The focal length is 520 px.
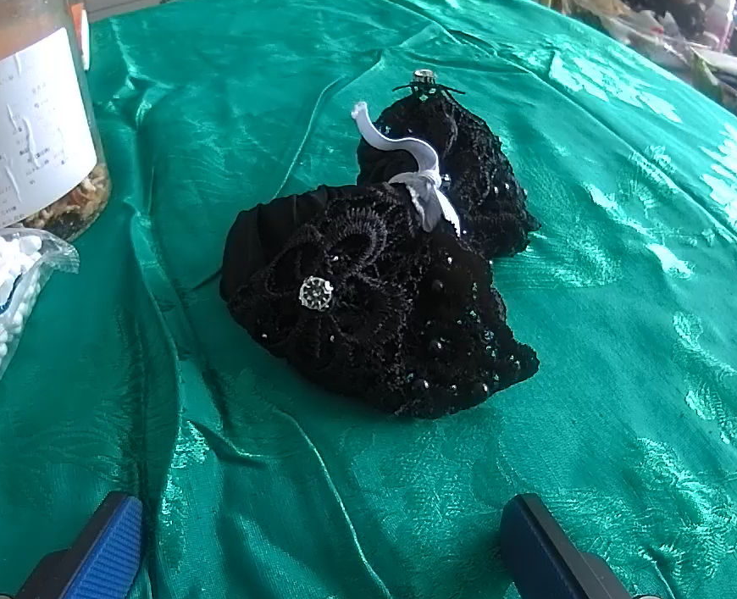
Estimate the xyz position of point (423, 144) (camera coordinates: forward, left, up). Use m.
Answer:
(0.159, -0.018, 0.049)

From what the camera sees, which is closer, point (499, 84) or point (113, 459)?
point (113, 459)

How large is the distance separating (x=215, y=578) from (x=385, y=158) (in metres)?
0.134

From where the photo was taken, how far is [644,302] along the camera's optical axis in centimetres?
17.7

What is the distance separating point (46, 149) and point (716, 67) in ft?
2.334

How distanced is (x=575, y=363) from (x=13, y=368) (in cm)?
18.0

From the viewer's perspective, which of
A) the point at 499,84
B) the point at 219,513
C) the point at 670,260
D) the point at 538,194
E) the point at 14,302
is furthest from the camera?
the point at 499,84

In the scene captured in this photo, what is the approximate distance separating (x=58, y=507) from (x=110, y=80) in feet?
0.944

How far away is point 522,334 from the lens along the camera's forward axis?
162 mm

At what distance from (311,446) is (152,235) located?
0.354ft

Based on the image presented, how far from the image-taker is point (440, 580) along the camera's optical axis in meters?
0.106

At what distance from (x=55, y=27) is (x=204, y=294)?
112 millimetres

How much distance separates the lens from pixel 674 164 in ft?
0.847

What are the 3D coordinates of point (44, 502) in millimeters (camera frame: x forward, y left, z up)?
(110, 84, -52)

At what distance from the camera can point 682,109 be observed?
32.9 centimetres

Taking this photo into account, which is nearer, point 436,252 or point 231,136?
point 436,252

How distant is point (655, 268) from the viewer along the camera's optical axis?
7.50 inches

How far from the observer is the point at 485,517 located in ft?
0.389

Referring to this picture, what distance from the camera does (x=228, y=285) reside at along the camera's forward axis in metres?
0.144

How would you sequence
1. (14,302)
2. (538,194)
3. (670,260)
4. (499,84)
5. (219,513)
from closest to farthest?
(219,513) < (14,302) < (670,260) < (538,194) < (499,84)

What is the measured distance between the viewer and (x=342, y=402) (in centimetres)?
13.9

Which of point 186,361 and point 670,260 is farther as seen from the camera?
point 670,260

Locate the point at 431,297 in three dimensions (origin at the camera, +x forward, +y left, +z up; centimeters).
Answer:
(14.0, -1.7, 0.1)
